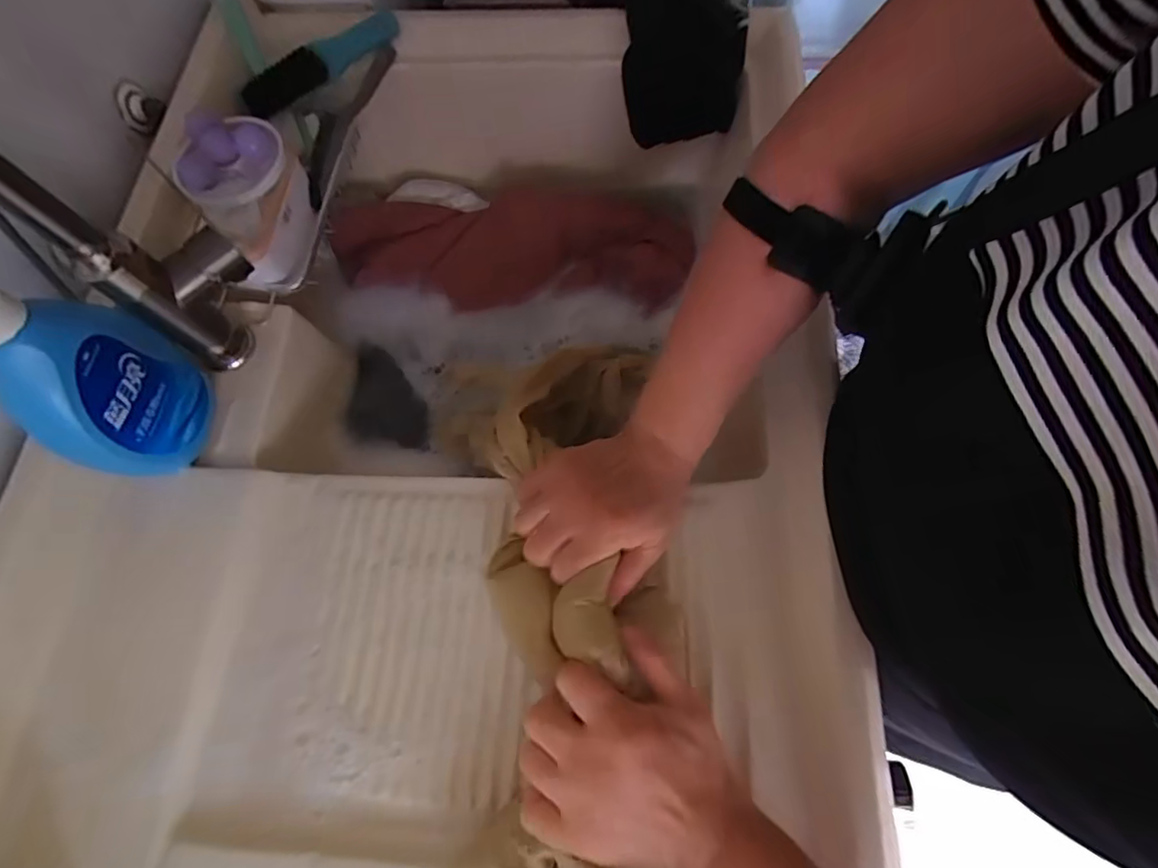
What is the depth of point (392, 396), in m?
0.56
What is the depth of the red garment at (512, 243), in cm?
62.6
